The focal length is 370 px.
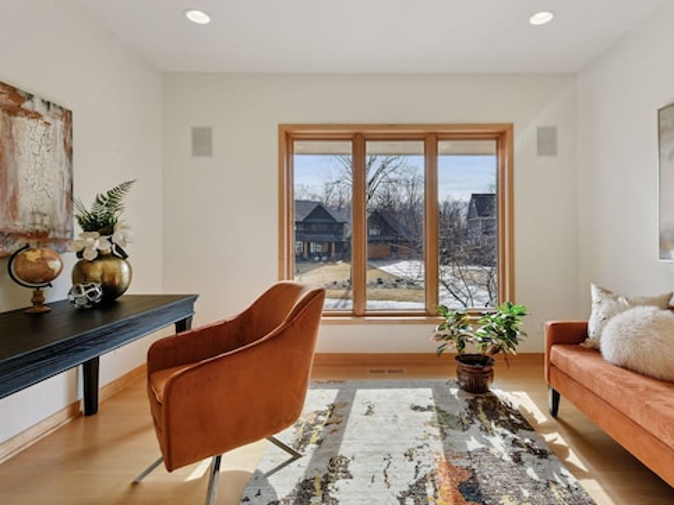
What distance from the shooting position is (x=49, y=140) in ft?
7.45

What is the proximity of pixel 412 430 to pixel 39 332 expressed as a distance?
6.15ft

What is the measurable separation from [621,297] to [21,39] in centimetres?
372

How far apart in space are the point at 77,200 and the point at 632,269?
382cm

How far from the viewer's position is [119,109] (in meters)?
2.93

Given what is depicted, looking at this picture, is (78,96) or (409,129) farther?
(409,129)

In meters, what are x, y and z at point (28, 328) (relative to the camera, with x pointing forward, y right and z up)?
(1.69, -1.27, -0.31)

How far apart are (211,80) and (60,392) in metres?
2.64

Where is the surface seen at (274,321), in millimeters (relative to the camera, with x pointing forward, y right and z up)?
(2147, -340, -383)

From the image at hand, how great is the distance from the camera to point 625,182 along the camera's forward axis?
2578 mm

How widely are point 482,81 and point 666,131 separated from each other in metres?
1.51

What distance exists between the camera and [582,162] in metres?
3.09

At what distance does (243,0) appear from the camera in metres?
2.34

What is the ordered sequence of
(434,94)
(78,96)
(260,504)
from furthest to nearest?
1. (434,94)
2. (78,96)
3. (260,504)

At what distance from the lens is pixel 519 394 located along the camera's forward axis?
2618mm

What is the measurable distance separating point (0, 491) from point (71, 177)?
166cm

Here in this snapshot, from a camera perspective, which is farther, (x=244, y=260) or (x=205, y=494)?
(x=244, y=260)

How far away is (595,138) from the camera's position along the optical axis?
2.91 m

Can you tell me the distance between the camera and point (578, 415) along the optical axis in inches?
89.7

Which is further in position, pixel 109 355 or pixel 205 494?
pixel 109 355

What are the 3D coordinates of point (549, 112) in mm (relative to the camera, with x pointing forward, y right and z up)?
(3156, 1917, 1266)

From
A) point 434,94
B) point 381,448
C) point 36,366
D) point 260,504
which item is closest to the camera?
point 36,366

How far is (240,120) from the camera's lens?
11.1 feet
